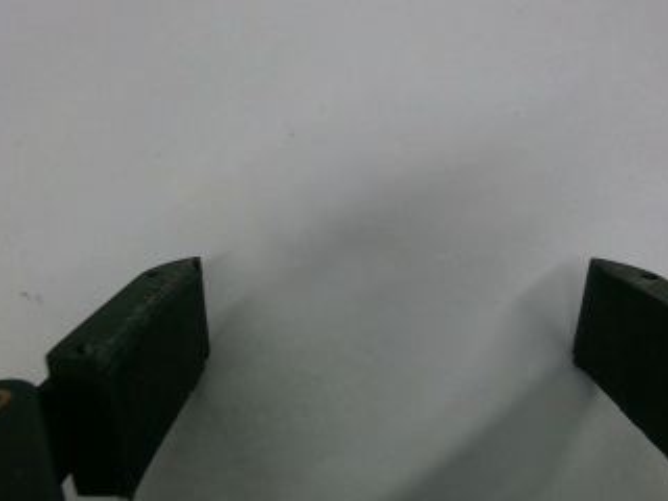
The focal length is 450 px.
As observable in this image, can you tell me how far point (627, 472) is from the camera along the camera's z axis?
0.092m

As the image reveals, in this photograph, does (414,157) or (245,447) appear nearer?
(245,447)

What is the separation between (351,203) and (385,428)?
55 millimetres

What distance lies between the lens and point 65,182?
0.415 feet

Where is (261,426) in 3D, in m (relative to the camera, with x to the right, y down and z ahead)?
(-0.016, 0.039, 0.101)

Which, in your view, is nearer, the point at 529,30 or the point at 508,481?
the point at 508,481

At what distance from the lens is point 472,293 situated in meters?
0.108

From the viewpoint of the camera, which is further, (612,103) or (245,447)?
(612,103)

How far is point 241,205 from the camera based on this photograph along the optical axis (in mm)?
120

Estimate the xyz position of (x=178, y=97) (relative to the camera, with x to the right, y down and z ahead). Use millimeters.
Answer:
(-45, -45, 134)

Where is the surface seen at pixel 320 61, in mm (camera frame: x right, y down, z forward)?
(-4, -56, 135)

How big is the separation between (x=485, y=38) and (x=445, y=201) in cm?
5.6

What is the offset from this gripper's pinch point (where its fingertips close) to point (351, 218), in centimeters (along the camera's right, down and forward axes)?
(-1.0, -1.6, 0.4)

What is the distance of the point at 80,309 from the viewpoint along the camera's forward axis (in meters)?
0.114

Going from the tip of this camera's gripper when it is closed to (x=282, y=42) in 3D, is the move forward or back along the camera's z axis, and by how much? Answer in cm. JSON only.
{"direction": "forward", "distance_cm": 2.5}

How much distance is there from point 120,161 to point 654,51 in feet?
0.516

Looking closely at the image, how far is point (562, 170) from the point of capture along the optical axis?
11.8 cm

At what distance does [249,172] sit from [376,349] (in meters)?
0.058

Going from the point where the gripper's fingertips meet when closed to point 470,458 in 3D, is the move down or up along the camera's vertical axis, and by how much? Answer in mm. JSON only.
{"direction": "down", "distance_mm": 37}

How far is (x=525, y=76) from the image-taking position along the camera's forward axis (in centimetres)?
12.8

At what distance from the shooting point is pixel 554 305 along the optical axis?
0.346ft

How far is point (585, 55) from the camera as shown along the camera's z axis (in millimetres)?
130

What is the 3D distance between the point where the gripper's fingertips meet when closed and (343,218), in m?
0.020

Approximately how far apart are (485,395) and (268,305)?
0.178 ft

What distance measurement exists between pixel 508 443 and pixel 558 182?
0.066 meters
